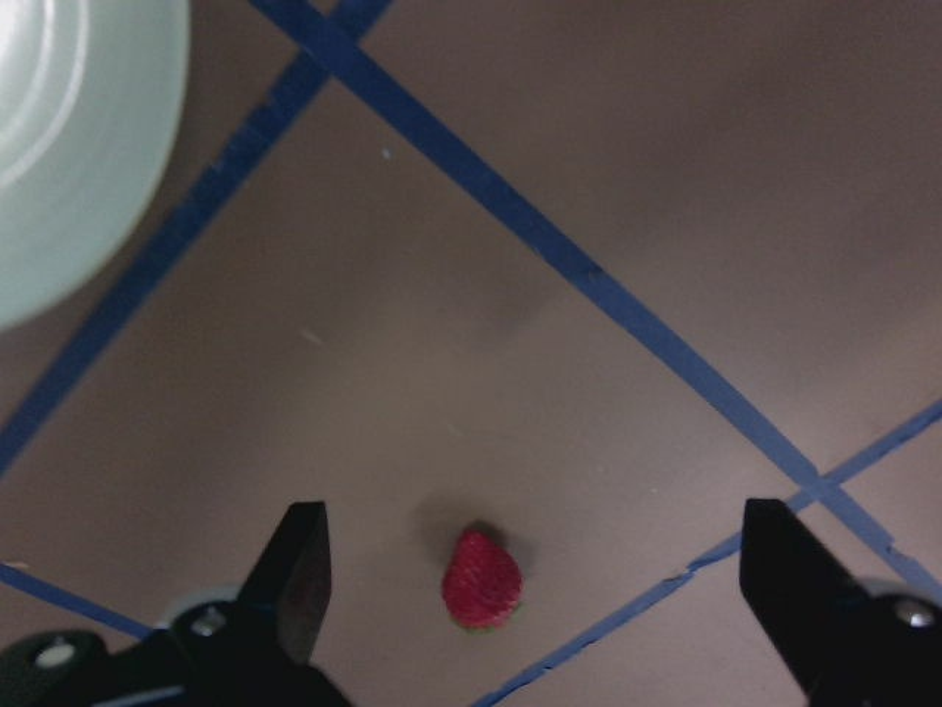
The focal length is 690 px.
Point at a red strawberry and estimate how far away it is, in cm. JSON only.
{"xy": [482, 585], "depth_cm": 25.6}
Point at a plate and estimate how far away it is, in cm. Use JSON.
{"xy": [93, 69], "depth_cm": 16.4}
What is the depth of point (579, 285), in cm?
21.5
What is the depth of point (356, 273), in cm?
20.8
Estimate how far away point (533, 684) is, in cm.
32.9
